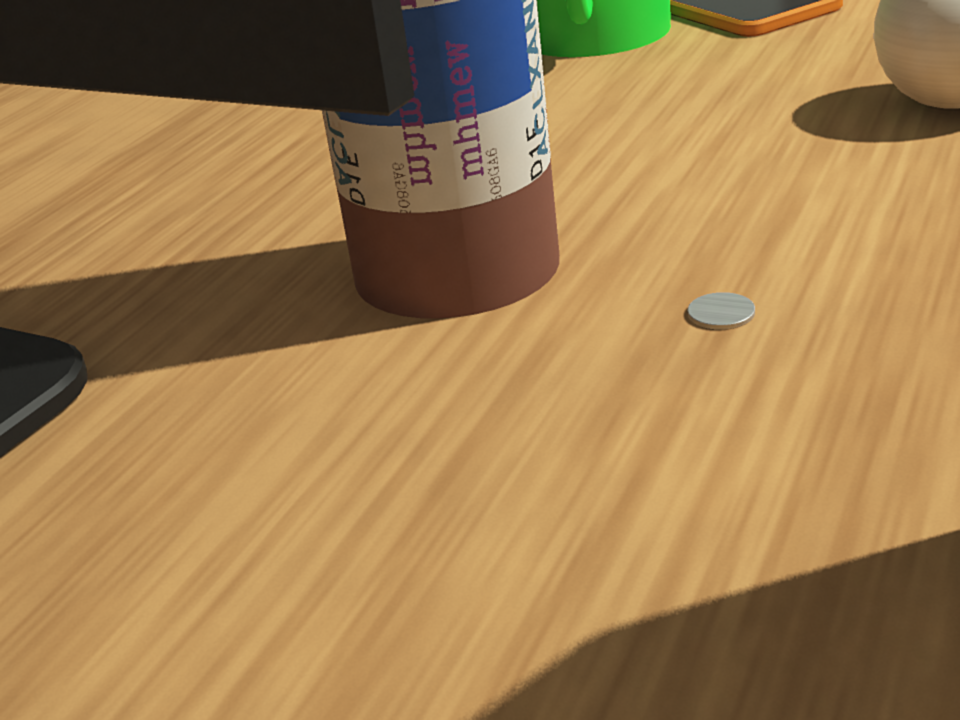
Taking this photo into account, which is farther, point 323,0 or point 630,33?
point 630,33

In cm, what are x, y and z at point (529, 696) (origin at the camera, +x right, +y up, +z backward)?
(1.1, -7.5, -28.3)

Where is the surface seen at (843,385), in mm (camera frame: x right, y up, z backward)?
(107, -7, -373)

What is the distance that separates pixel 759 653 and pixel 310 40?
0.168 metres

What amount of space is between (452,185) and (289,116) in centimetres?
24.6

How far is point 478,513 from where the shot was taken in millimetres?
341

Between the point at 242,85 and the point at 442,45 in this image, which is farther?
the point at 442,45

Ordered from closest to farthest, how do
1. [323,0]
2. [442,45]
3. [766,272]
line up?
[323,0] → [442,45] → [766,272]

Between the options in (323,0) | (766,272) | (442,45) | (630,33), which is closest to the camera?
(323,0)

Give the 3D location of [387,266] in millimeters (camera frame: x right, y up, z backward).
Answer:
(-31, 32, -433)

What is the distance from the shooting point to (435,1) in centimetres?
38.1

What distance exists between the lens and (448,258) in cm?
42.4

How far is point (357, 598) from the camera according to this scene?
12.51 inches

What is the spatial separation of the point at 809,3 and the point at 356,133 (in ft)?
1.146

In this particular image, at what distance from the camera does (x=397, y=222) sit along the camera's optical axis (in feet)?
1.381

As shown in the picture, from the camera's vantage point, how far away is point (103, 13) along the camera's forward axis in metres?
0.227

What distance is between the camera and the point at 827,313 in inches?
16.12

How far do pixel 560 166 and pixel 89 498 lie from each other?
0.255 metres

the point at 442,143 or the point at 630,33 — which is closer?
the point at 442,143

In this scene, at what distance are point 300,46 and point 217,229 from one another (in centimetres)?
32.4

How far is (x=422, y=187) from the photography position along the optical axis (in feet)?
1.350

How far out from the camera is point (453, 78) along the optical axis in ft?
1.292
